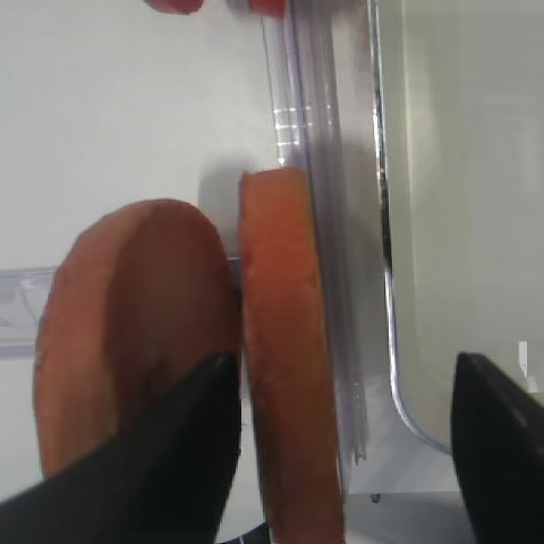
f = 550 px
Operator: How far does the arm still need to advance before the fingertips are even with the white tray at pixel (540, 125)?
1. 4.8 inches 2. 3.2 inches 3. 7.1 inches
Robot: 2
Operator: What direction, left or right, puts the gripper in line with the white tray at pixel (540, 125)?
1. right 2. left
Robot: 1
